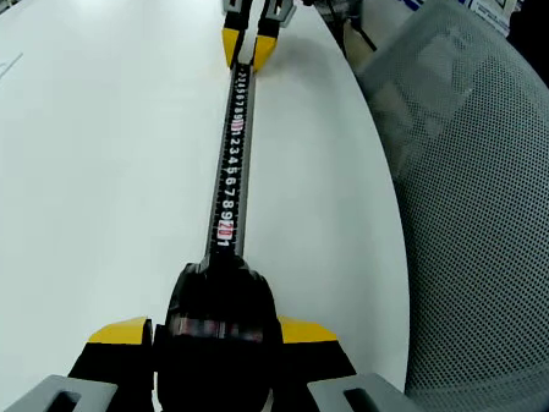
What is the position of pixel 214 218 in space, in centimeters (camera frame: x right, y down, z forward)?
(-4.4, 0.9, 18.8)

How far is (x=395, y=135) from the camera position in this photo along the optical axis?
0.30 metres

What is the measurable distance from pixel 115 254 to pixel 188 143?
11.4 centimetres

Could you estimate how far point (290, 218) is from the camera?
8.04 inches

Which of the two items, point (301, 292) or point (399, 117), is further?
point (399, 117)

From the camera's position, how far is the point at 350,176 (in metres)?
0.24

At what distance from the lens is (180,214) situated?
0.18m

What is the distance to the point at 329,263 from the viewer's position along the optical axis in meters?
0.20

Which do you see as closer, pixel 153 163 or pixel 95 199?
pixel 95 199

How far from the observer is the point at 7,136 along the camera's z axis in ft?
0.56

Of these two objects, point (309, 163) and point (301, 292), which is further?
point (309, 163)

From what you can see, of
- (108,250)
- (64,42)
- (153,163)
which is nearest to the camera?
(108,250)

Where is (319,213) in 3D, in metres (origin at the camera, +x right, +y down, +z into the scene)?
(0.037, 0.006, 0.212)

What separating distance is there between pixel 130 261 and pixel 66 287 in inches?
2.21

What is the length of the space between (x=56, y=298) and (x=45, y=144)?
0.519 feet

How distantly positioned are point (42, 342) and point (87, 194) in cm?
12.8

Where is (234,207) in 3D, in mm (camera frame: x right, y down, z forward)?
(-30, 1, 195)

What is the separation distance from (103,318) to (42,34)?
0.56 meters

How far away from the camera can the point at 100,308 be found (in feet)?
0.46

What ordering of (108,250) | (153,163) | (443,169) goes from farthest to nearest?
(443,169) → (153,163) → (108,250)

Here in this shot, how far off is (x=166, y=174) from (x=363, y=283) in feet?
0.60

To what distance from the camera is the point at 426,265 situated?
8.71 inches

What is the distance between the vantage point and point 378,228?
22.0cm
